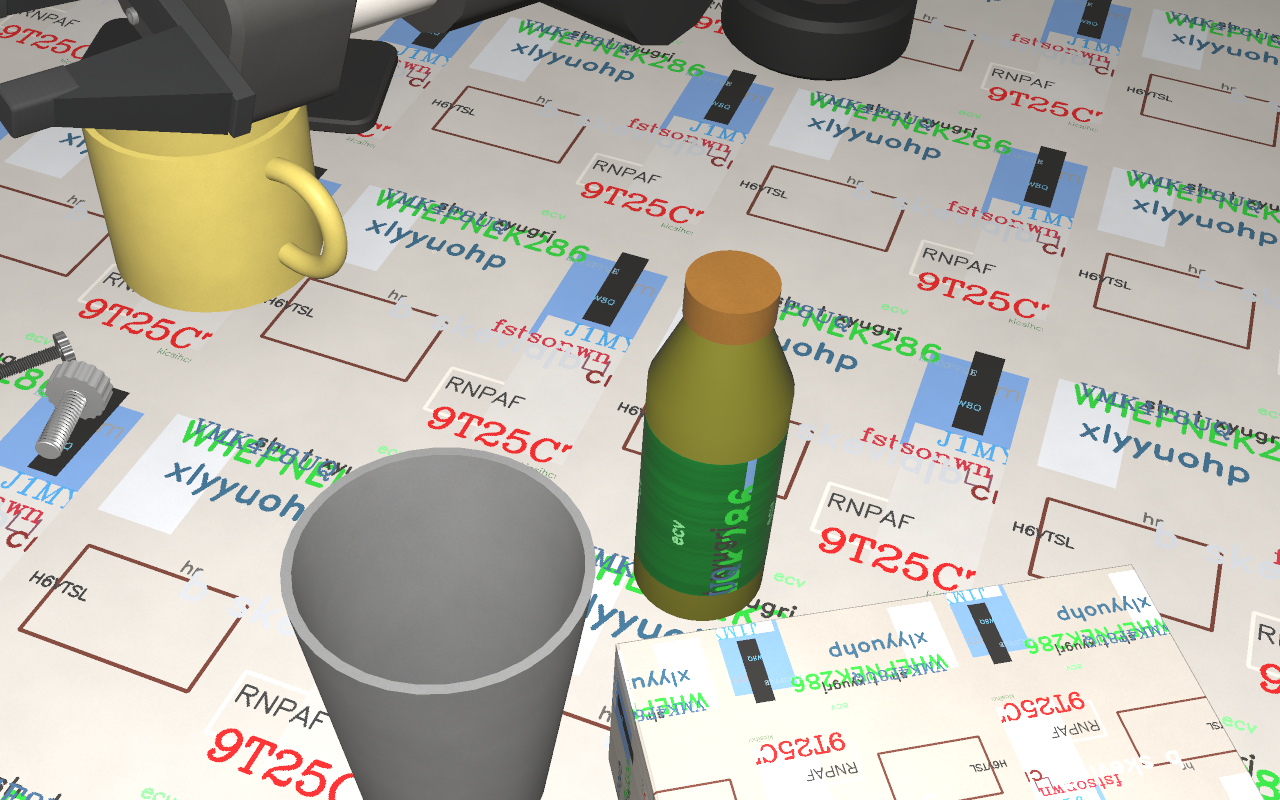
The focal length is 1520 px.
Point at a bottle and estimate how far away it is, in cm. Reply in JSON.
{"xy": [713, 442], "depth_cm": 48.6}
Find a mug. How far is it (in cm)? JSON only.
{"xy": [216, 213], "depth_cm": 62.0}
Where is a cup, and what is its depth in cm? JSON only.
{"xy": [442, 612], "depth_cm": 49.6}
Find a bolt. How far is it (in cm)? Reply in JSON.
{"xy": [40, 356], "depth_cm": 61.9}
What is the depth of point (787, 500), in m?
0.596
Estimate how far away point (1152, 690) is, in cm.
46.1
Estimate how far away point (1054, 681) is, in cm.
46.1
